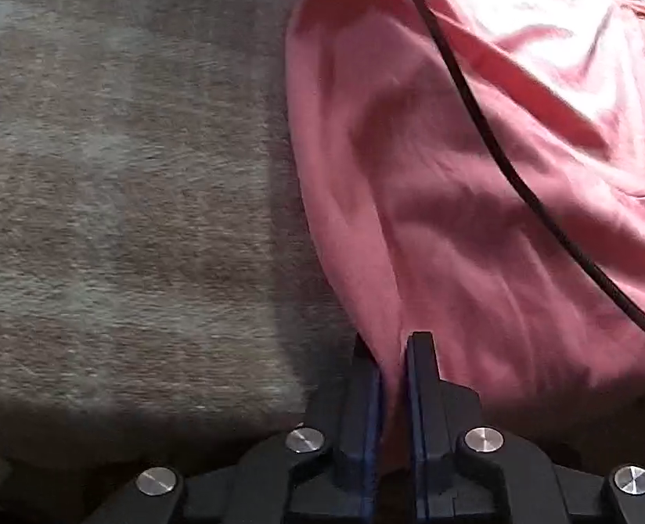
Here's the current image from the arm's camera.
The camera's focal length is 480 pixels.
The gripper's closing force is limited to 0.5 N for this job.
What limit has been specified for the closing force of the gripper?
0.5 N
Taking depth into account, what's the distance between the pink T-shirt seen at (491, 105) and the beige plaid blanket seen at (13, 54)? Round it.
approx. 17 centimetres
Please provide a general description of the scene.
A black two-fingered gripper at the bottom of the view has its jaws on either side of the edge of a piece of pink fabric. The fabric rests on a greyish-brown textile surface with a faint pattern, and a black cable runs over it. Bright light falls on the upper right of the fabric.
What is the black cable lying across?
The pink fabric
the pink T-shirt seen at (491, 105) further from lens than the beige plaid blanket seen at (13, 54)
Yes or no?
yes
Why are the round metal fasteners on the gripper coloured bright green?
The round fasteners on the gripper are silver, not bright green.
